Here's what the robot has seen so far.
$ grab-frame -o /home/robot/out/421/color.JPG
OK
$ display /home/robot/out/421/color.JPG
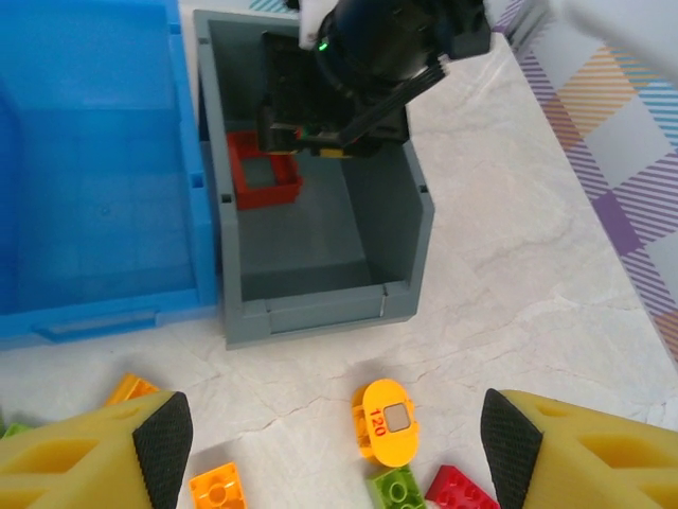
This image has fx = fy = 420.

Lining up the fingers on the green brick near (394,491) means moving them 4.6cm to the right and 22.3cm down.
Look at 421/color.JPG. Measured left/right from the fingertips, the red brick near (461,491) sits 9.9cm to the right.
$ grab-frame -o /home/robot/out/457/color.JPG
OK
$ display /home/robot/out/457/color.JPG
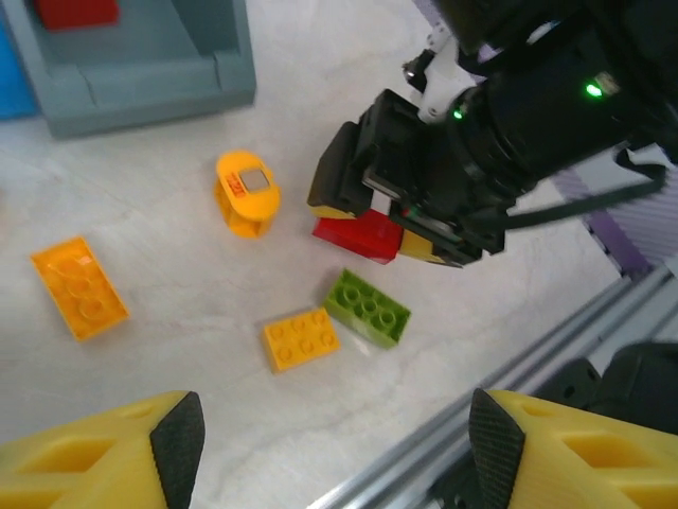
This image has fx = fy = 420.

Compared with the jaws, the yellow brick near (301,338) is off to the left.
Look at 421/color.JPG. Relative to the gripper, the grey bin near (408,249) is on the right.
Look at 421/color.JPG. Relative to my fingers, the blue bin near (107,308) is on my left.
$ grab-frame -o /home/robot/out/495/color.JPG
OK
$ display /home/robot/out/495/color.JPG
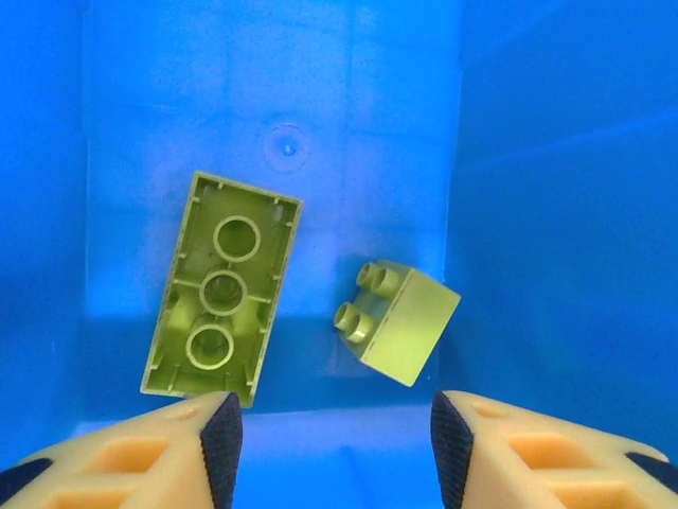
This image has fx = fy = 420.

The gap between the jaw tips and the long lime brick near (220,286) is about 5.1cm.
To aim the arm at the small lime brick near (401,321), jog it 1.9cm to the right and 0.1cm up.
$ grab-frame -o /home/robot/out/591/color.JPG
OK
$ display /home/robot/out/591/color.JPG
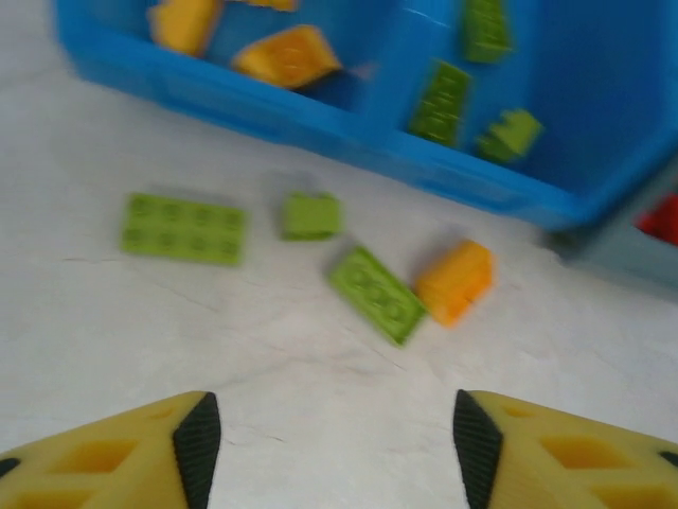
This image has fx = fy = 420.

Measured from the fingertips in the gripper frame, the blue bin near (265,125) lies 3.7cm to the left, 3.7cm up and 16.7cm forward.
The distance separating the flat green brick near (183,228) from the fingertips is 16.1cm.
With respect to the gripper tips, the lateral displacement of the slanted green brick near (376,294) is 2.7cm to the right.
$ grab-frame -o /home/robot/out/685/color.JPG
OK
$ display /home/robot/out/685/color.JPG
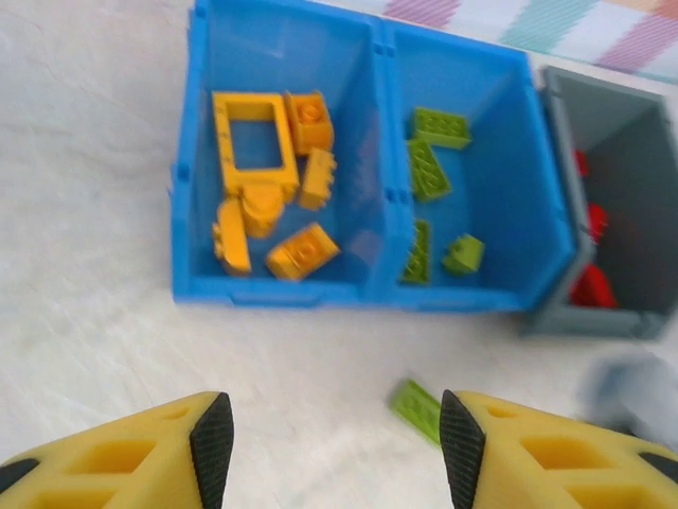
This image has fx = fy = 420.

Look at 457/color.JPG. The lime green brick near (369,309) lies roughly 23.0cm from the fingertips.
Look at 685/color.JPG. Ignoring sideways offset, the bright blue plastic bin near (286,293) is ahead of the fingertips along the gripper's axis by 19.9cm.
